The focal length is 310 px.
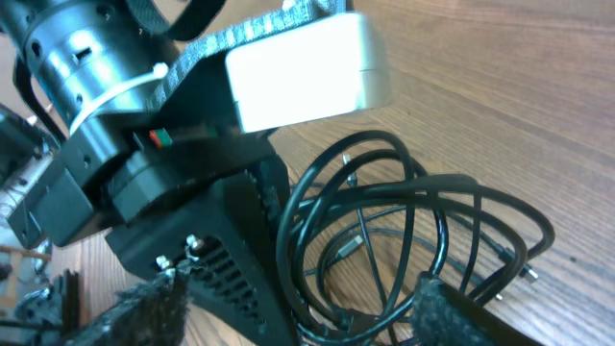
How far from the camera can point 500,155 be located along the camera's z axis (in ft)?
1.033

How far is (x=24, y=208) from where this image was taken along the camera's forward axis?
0.095 metres

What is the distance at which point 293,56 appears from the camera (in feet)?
0.259

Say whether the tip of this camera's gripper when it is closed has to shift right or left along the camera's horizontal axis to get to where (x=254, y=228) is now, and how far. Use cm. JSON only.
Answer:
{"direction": "left", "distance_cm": 1.8}

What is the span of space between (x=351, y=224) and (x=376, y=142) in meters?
0.114

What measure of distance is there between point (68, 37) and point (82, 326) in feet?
1.514

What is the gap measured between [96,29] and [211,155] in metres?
0.065

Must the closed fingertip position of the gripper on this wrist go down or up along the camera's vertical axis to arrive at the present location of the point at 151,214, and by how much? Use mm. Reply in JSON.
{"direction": "up", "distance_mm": 21}

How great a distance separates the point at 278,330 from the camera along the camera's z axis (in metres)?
0.124

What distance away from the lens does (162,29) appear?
0.123 meters

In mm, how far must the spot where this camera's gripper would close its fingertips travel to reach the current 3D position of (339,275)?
232

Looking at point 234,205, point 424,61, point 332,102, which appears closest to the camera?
point 332,102

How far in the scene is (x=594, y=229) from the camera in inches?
9.76

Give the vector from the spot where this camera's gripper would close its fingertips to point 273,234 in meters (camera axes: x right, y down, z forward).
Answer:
(-0.013, -0.010, 0.030)

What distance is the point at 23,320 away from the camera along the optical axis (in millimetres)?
419

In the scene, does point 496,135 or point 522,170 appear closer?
point 522,170

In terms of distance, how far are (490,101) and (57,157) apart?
39.9 centimetres

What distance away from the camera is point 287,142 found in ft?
1.512

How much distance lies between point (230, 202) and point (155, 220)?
29 mm

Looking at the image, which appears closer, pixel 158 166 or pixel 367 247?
pixel 158 166

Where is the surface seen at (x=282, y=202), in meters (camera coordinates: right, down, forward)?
(-0.010, 0.013, 0.134)

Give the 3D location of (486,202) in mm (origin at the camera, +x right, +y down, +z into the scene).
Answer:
(172, 29, 293)

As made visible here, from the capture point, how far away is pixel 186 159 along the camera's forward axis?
97 millimetres

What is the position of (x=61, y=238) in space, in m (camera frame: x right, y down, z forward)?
(-0.076, 0.021, 0.096)

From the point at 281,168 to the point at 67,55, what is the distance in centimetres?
9.0

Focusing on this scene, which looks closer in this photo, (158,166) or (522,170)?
(158,166)

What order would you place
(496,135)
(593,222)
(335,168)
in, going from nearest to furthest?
(593,222) < (496,135) < (335,168)
